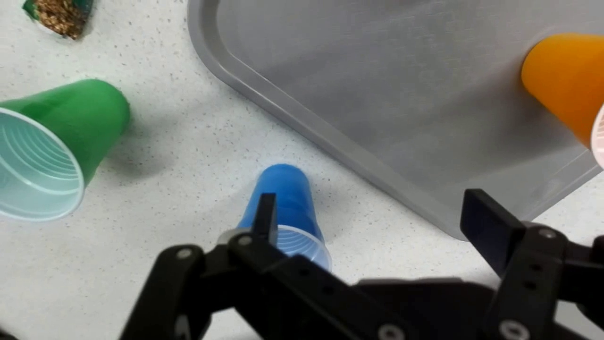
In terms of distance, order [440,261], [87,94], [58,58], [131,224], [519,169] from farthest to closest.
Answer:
[440,261] > [131,224] > [519,169] > [58,58] > [87,94]

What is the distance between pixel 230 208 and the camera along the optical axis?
0.40 meters

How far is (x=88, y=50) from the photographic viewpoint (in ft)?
1.02

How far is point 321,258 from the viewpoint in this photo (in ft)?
0.97

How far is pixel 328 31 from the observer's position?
0.983ft

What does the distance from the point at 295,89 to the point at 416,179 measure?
6.52 inches

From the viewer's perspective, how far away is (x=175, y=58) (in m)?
0.31

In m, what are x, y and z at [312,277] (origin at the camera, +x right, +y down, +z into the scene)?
(0.002, 0.028, 0.088)

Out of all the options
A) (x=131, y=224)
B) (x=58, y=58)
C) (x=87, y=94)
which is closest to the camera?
(x=87, y=94)

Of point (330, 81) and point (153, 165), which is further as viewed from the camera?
point (153, 165)

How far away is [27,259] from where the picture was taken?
0.44 meters

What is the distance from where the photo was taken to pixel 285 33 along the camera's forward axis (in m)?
0.30

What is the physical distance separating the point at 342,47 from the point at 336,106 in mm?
55

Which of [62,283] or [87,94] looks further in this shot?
[62,283]

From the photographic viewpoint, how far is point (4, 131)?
0.27 meters

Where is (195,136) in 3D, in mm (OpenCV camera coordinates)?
(-113, -30, 354)

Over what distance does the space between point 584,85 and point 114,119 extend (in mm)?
364

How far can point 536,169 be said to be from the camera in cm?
37.0

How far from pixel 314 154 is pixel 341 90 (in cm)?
7.5

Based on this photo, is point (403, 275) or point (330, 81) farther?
point (403, 275)

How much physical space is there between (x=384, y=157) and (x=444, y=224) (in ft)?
0.36

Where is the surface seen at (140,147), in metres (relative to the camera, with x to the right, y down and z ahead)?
(-0.172, -0.020, 0.360)

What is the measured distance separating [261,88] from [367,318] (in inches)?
10.63
